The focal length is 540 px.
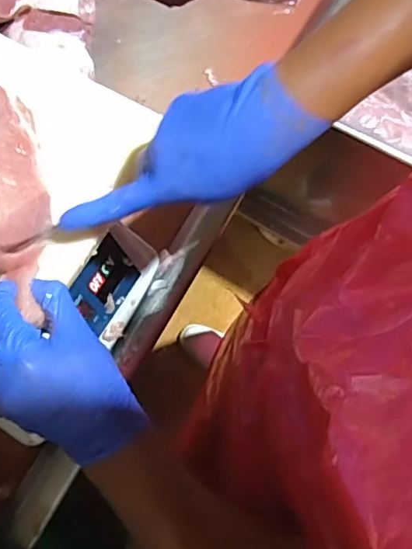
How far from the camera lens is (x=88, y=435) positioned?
359mm

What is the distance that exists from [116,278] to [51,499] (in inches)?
8.47

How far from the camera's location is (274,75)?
355 mm

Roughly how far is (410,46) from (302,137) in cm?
8.2

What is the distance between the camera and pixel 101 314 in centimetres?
53.3

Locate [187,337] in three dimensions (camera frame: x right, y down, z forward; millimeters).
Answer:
(-56, 154, 1429)

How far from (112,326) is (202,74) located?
377mm

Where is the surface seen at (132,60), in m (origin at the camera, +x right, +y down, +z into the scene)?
(-0.099, -0.288, 0.699)

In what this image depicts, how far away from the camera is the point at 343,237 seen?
354 mm

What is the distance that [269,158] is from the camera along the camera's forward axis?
0.375 meters

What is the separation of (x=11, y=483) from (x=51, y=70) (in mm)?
448

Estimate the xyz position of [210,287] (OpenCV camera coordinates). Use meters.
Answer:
(0.002, 0.029, 1.508)

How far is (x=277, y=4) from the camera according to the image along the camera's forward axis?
2.519 feet

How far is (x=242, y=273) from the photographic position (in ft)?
4.977

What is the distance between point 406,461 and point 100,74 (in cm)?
61.5

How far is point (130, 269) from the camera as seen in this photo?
0.547 metres

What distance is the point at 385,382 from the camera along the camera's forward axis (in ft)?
0.729
